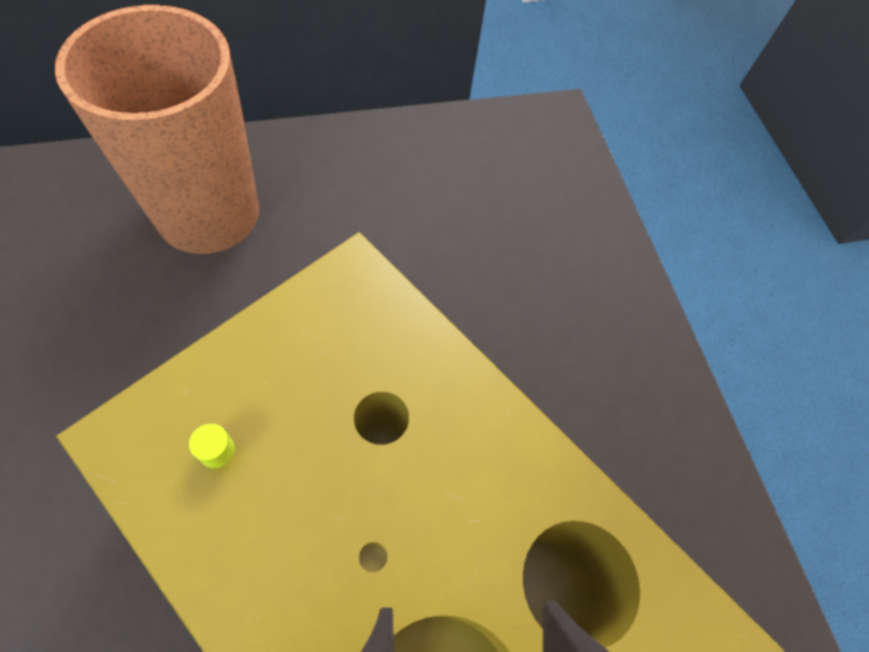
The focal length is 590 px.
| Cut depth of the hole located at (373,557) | 0.5 centimetres |
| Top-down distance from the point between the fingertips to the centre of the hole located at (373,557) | 3.2 centimetres |
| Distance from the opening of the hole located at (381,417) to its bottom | 3.7 centimetres |
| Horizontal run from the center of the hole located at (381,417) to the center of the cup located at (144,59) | 17.8 centimetres |
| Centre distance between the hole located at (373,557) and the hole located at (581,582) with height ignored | 6.7 centimetres |
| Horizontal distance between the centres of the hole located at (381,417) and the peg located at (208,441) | 5.6 centimetres |
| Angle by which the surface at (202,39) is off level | 88 degrees |
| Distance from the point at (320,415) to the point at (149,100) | 19.6 centimetres |
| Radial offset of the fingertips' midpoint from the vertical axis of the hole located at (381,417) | 7.2 centimetres |
